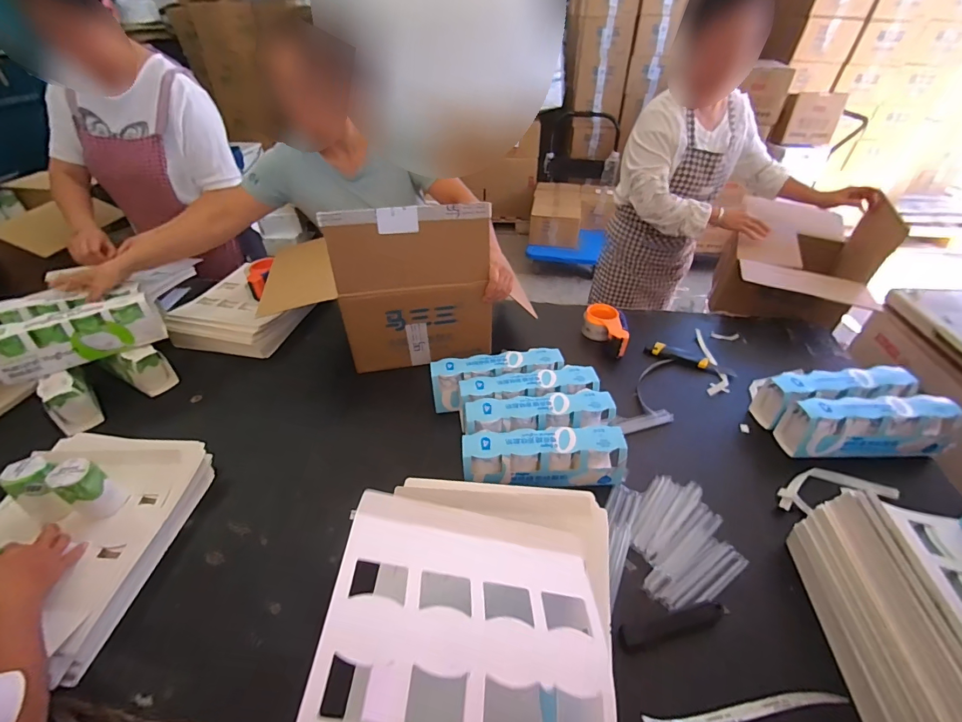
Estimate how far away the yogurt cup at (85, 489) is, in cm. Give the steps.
Endpoints: (58, 463), (114, 514)
Actual span ~ 11.9 cm
Span in pixels = sqrt((114 - 58)**2 + (514 - 463)**2) = 76 px
Focal length ~ 410 px
Distance = focal length * actual span / span in pixels = 410 * 11.9 / 76 = 64.2 cm
